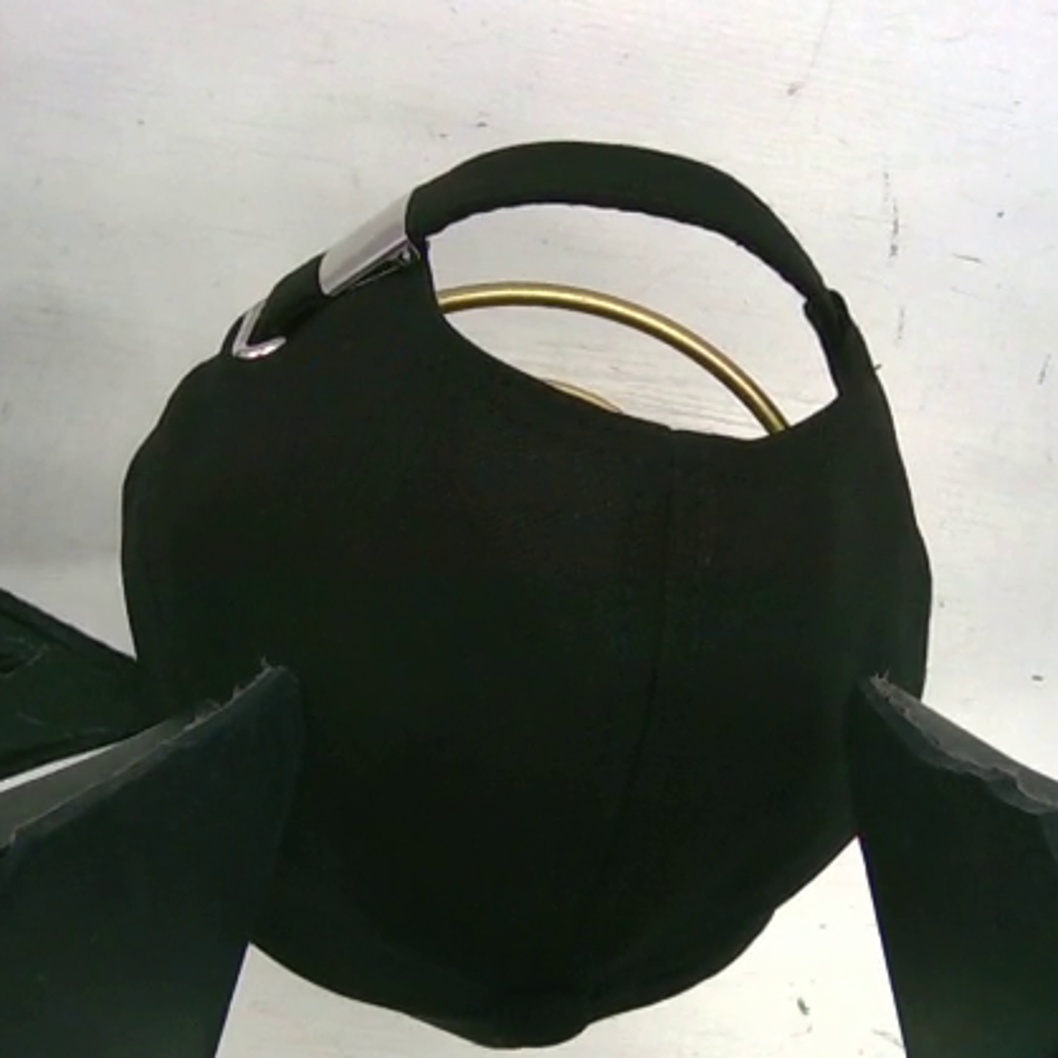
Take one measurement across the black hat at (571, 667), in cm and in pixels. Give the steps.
Physical size ≈ 15.0 cm
Edges: (385, 218), (701, 980)
Size in pixels = √((701 − 385)² + (980 − 218)²) = 825 px
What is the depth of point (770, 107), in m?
0.39
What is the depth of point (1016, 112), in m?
0.40
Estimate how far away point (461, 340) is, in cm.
15.3
